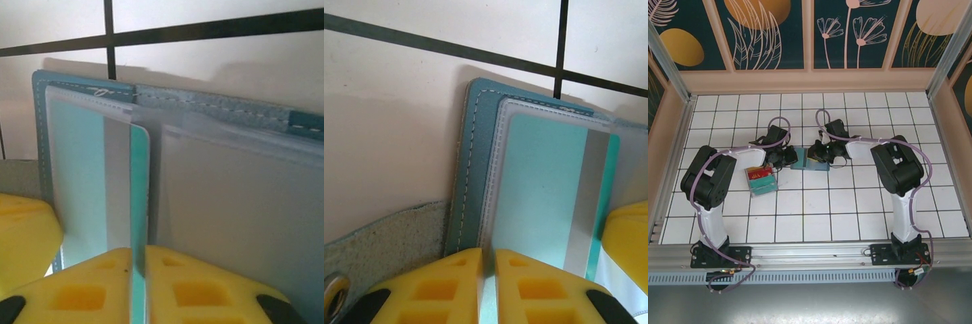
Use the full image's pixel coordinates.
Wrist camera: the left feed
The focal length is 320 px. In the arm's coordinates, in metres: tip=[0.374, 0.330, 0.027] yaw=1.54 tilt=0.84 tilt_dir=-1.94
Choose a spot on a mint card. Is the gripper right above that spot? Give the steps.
Mint card: pixel (85, 182)
Going straight down, the gripper lands at: (166, 247)
Error right in the picture: about -0.030 m
Error up in the picture: about 0.016 m
Picture right, in the arm's axes = (cos(yaw), sin(yaw)) = (cos(1.54), sin(1.54)) = (0.031, 1.000)
Picture up, in the arm's axes = (-sin(yaw), cos(yaw)) = (-1.000, 0.031)
Move = error right * picture right + error up * picture up = -0.030 * (0.031, 1.000) + 0.016 * (-1.000, 0.031) = (-0.017, -0.030) m
Target = tip + move = (0.374, 0.330) + (-0.017, -0.030) = (0.357, 0.300) m
Length of the move = sqrt((-0.017)^2 + (-0.030)^2) = 0.034 m
Lined up (within 0.02 m)? 0.034 >= 0.02, so no
